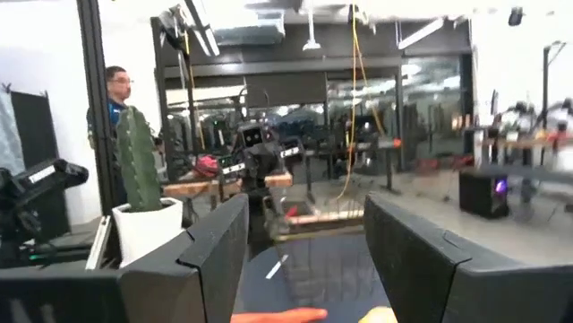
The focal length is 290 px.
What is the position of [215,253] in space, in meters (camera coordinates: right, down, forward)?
(-0.016, 0.022, 0.067)

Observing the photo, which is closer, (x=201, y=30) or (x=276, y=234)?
(x=276, y=234)

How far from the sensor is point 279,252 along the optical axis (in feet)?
2.176

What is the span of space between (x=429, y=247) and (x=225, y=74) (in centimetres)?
444.5

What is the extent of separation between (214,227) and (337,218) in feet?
2.509

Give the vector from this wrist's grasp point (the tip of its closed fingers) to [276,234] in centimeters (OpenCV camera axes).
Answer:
(-3.2, 17.4, 62.7)

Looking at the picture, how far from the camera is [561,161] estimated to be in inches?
114.79

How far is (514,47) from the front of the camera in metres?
3.853

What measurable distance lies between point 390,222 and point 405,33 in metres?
5.052

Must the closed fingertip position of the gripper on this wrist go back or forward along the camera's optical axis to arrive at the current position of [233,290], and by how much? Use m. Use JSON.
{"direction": "back", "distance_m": 0.025}

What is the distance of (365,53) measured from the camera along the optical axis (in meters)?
4.381

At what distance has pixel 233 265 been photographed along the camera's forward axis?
8.3 centimetres

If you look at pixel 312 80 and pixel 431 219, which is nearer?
pixel 431 219

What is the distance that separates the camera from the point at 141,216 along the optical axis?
571 mm

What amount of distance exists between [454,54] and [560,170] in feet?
8.056

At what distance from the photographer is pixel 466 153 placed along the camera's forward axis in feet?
15.136

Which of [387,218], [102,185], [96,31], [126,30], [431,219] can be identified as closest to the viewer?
[387,218]

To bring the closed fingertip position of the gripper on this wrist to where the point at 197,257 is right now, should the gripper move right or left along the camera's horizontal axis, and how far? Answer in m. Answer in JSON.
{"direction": "left", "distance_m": 0.029}

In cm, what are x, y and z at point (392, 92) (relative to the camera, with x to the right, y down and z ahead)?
(166.2, -100.8, 446.3)

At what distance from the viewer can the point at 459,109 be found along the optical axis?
14.931 ft

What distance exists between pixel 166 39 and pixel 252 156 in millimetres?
2011

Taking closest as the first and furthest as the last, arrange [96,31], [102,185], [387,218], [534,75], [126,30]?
[387,218] → [96,31] → [102,185] → [126,30] → [534,75]

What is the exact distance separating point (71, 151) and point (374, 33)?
443.2 cm

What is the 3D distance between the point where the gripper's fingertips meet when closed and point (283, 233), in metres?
0.658

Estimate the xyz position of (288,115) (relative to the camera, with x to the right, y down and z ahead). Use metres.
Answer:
(0.061, -0.643, 4.352)

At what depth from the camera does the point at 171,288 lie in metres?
0.047

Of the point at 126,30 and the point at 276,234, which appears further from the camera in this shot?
the point at 126,30
